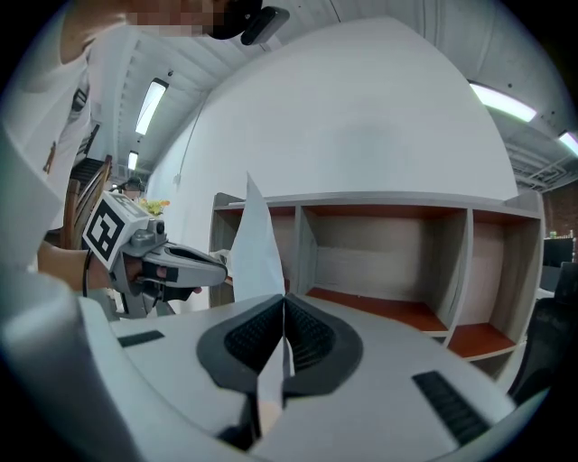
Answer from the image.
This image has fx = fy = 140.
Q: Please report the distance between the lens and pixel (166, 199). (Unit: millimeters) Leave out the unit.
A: 1268
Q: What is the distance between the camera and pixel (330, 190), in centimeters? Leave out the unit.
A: 37.9
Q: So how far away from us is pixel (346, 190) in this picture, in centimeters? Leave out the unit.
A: 35.6
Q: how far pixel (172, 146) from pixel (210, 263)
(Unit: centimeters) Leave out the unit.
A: 260.2
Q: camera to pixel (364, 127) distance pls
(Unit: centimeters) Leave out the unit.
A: 33.2
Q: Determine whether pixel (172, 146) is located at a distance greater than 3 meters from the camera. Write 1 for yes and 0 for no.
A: 0
